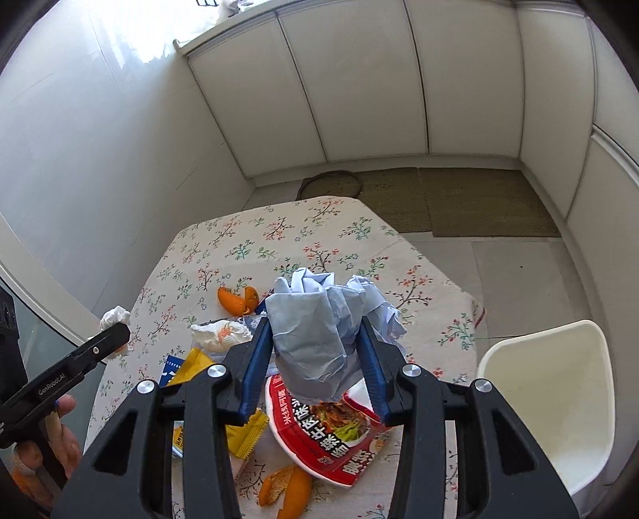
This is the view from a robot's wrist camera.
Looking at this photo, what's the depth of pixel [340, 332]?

0.105 m

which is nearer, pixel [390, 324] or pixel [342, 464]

pixel [390, 324]

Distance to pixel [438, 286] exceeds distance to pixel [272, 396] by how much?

0.063 m

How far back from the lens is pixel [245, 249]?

0.411 m

